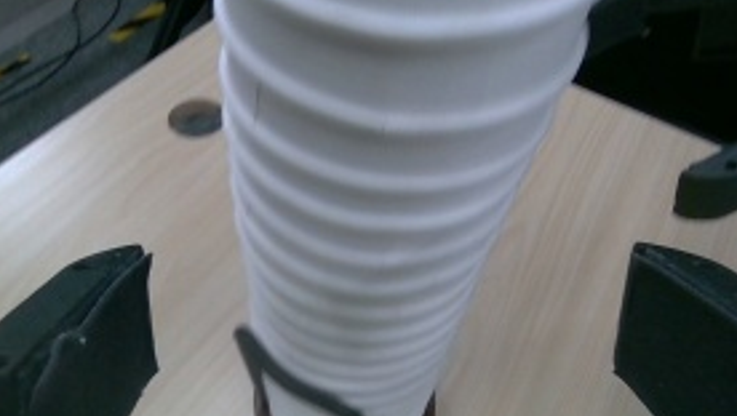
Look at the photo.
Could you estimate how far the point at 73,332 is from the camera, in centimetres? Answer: 6.9 centimetres.
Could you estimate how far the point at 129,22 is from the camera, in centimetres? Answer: 162.9 centimetres.
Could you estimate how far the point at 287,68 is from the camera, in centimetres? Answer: 12.5 centimetres.
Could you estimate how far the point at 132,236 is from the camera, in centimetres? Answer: 41.0 centimetres.
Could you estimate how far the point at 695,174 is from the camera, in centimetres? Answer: 17.2 centimetres.
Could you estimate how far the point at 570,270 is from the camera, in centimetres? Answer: 43.3 centimetres.
